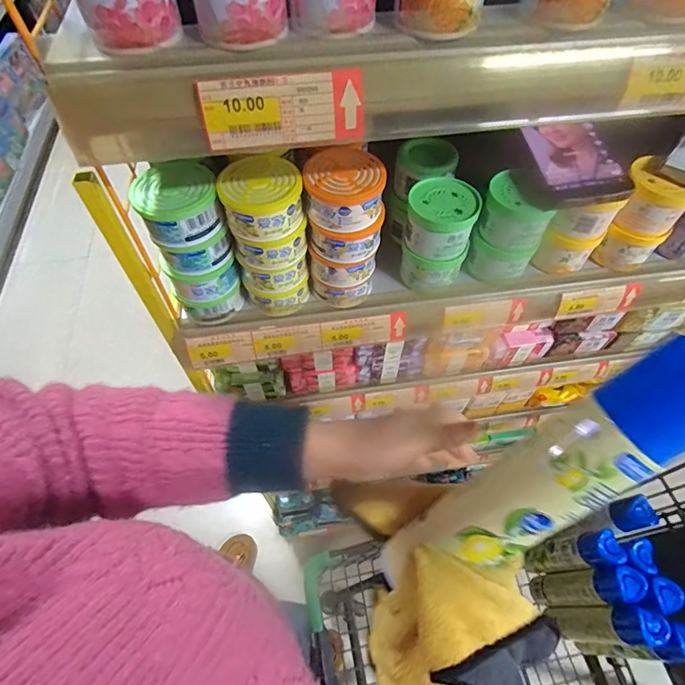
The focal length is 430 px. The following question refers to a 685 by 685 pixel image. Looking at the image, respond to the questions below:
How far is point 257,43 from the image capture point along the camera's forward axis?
0.245 metres

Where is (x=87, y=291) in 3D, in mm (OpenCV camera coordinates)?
(-1051, -211, 1780)

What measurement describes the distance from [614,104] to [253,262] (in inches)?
11.49

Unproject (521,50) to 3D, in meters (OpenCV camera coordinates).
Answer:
(0.109, -0.178, 0.263)

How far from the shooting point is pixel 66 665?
0.161 m

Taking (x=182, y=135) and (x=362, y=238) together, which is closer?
(x=182, y=135)

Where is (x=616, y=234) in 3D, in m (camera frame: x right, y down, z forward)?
(0.280, -0.110, 0.442)

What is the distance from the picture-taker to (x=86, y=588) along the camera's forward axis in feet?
0.622

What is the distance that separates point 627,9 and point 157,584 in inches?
16.67

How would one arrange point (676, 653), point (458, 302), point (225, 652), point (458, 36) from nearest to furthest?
point (225, 652)
point (458, 36)
point (458, 302)
point (676, 653)

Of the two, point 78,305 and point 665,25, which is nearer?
point 665,25

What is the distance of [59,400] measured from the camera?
29.0 centimetres

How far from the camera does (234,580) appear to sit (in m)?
0.250

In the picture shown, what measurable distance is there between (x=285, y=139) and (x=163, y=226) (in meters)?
0.134

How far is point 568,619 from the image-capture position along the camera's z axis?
74.8 centimetres

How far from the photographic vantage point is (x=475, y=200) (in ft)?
1.318

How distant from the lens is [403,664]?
0.293 m

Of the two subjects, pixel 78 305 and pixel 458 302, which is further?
pixel 78 305

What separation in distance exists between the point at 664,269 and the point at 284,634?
52.3 cm

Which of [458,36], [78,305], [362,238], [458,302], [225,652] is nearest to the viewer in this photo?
[225,652]

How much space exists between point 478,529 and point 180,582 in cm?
17.5

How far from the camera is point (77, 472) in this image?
27.8 cm

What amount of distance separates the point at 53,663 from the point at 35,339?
1.850m
